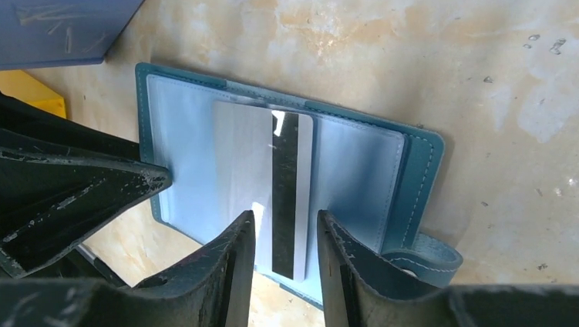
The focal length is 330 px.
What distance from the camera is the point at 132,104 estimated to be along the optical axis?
0.696 ft

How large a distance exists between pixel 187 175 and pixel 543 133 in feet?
0.531

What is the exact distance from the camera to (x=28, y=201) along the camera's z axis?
5.86 inches

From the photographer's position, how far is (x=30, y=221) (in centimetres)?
15.1

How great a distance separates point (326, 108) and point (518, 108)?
67 mm

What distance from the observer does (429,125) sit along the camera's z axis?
12.0 cm

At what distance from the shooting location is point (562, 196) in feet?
0.343

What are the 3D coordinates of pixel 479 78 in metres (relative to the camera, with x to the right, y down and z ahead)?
(0.063, -0.028, 0.108)

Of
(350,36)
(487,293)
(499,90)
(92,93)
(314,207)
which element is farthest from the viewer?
(92,93)

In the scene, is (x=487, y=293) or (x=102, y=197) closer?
(x=487, y=293)

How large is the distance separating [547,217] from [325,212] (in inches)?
2.99

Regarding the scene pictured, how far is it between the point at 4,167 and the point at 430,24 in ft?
0.562

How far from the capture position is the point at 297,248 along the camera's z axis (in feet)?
0.527

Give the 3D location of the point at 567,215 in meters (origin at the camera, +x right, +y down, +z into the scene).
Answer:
(0.090, 0.017, 0.105)

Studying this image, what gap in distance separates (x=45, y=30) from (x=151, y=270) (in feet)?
0.589

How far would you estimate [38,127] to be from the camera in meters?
0.163

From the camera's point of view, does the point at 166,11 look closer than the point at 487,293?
No

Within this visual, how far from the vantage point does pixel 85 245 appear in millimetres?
316

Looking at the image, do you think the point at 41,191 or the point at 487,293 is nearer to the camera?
the point at 487,293

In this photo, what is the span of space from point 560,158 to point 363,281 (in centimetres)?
8.0

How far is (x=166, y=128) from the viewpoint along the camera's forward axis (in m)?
0.183

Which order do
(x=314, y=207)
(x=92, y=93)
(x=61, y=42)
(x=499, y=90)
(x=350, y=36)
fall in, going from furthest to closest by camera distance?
(x=92, y=93) → (x=61, y=42) → (x=314, y=207) → (x=350, y=36) → (x=499, y=90)

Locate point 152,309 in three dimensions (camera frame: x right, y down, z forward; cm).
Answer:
(-1.8, 1.9, 4.3)
